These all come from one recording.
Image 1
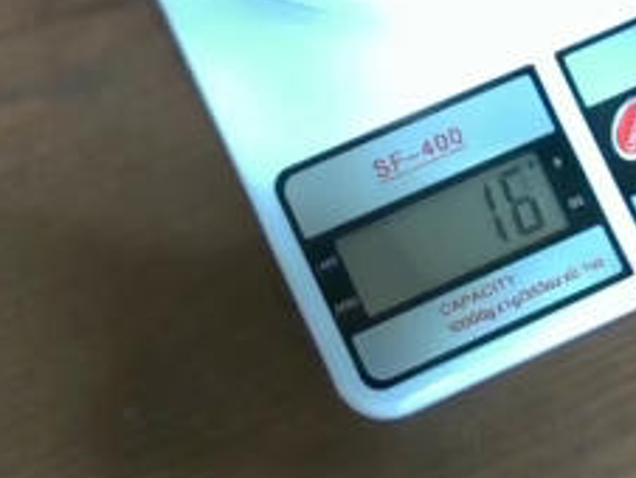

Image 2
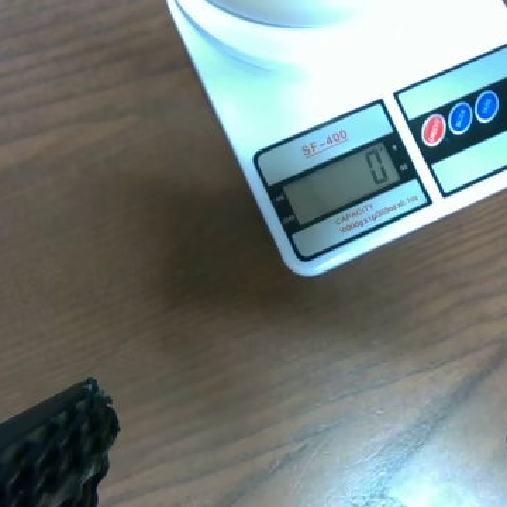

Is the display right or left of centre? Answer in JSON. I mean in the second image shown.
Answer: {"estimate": "right"}
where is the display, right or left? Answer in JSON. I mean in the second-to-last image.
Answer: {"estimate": "right"}
